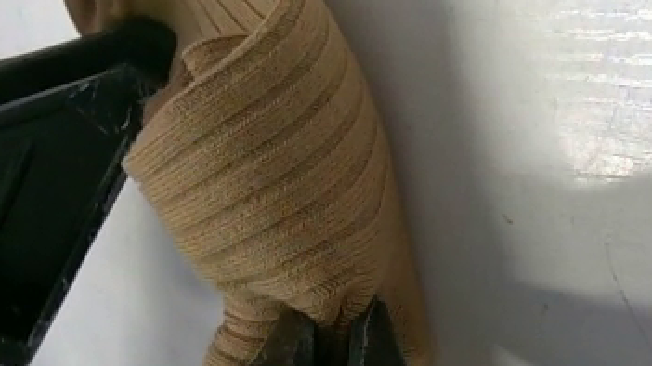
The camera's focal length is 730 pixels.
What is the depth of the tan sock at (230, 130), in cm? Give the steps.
True size ≈ 4.7 cm
Opposite edges: (127, 168), (365, 82)
Size in the image = √((365 - 127)² + (168 - 82)²) = 253 px
Depth = focal length × true size / size in the image = 730 × 4.7 / 253 = 13.6 cm
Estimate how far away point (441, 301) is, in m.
0.16
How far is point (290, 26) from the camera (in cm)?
12.5
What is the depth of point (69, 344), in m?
0.48
